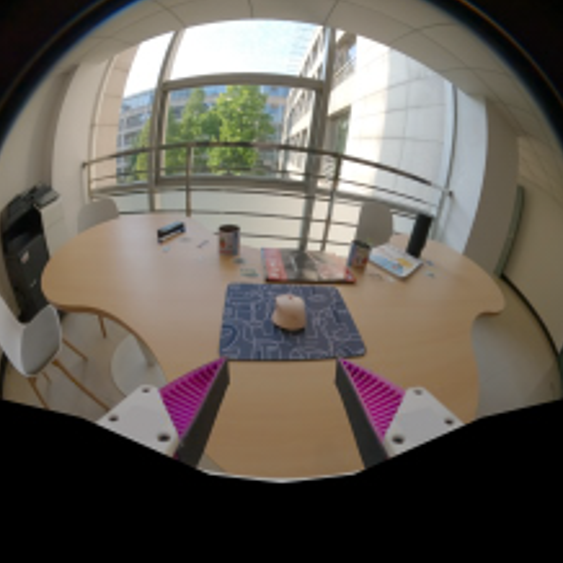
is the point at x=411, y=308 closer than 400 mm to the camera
No.

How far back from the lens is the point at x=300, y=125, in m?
Somewhere near 1.641 m.

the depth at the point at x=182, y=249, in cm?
The depth is 73.8 cm.

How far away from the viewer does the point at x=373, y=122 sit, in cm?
The point at x=373, y=122 sits about 179.8 cm away.

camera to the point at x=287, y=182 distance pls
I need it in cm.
Somewhere near 190.0 cm.

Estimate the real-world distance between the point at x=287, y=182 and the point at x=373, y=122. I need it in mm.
It comes to 1212 mm.

